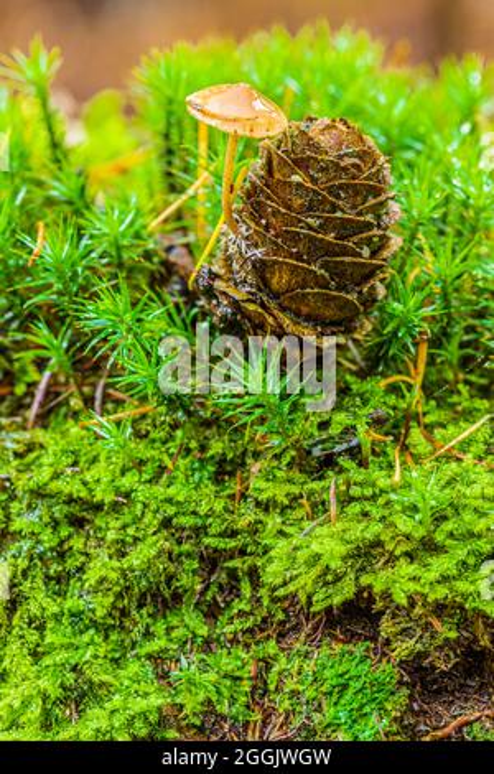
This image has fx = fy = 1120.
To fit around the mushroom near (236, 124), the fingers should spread 1.3 centimetres.
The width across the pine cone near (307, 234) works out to 2.3 centimetres.
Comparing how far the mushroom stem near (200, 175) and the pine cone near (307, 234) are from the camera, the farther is the mushroom stem.
